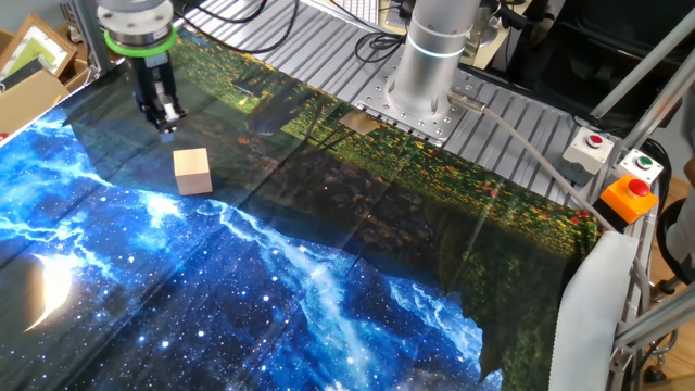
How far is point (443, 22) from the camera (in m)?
0.955
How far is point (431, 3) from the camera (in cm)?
94.4
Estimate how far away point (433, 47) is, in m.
1.003
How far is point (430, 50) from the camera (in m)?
1.011
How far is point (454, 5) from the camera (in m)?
0.927
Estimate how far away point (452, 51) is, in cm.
101.3
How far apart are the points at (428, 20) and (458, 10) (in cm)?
6.2
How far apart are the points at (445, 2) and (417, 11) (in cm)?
7.4
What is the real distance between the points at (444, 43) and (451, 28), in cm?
3.6
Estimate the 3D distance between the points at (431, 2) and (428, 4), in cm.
0.9
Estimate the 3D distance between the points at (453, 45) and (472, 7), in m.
0.084
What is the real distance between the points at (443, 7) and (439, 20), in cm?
2.7
